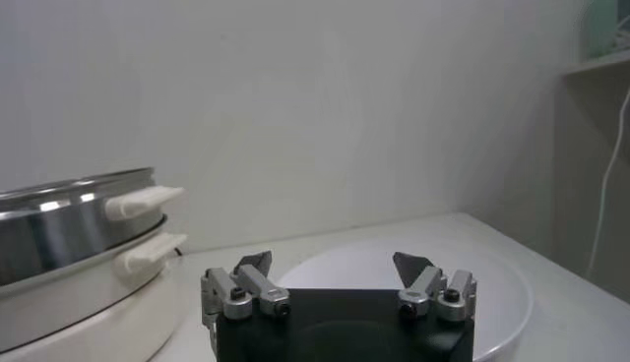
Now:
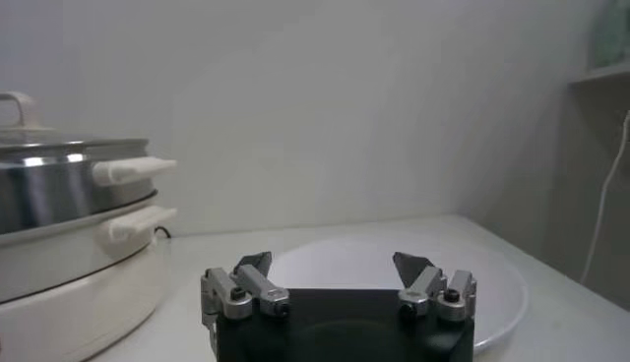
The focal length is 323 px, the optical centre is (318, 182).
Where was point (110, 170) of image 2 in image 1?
[122, 207]
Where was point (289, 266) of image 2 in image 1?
[301, 276]
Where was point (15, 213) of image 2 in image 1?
[35, 257]
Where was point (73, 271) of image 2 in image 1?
[94, 306]
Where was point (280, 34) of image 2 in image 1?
[273, 48]
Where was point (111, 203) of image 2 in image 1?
[124, 235]
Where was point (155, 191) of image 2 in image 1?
[164, 216]
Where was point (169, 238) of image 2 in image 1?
[180, 256]
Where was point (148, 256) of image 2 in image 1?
[162, 281]
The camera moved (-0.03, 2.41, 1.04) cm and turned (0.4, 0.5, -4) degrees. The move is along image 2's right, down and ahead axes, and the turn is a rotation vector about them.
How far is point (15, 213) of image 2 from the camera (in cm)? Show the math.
In image 1: (35, 257)
Lens distortion: small
Without the rotation = (35, 257) rotated by (-0.4, -0.5, 4) degrees = (25, 240)
Disparity in y = 240 - 213 = 27 px
Pixels from centre = 240 - 182 = 58 px
Depth = (focal length × move down - pixels from centre × move ahead) / disparity = (323 × 2.41 - 58 × 1.04) / 27 = (778.43 - 60.32) / 27 = 718.11 / 27 = 26.6 cm
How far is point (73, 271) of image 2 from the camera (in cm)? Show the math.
In image 1: (94, 306)
Lens distortion: small
Without the rotation = (94, 306) rotated by (-0.4, -0.5, 4) degrees = (81, 293)
Disparity in y = 293 - 271 = 22 px
Pixels from centre = 293 - 182 = 111 px
Depth = (focal length × move down - pixels from centre × move ahead) / disparity = (323 × 2.41 - 111 × 1.04) / 22 = (778.43 - 115.44) / 22 = 662.99 / 22 = 30.1 cm
